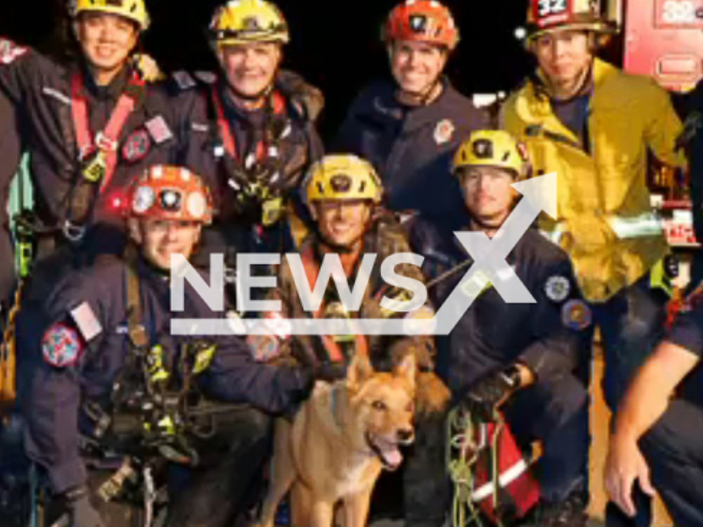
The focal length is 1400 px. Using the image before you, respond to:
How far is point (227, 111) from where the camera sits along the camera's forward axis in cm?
750

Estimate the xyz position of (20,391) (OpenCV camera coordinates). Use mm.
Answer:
(-1561, 604, 6608)

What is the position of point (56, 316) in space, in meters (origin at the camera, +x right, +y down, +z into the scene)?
(-1.34, 0.24, 6.35)

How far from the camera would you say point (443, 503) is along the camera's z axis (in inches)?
269

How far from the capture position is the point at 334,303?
6.91m

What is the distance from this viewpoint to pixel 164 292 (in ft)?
21.5

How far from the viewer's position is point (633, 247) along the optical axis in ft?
24.0

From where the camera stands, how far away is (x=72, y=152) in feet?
23.8

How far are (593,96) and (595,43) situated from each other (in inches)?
12.9

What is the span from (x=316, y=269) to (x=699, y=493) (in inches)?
83.8

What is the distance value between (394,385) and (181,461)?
1086 millimetres

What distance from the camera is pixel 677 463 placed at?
21.6ft

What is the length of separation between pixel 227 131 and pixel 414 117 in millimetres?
1059

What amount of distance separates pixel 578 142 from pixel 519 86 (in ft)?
1.97

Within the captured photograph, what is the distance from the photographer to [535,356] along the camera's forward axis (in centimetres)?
683

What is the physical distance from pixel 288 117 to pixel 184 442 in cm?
200

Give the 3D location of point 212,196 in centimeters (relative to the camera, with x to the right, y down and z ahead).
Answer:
(-74, -36, 740)

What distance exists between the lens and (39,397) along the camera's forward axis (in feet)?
20.4
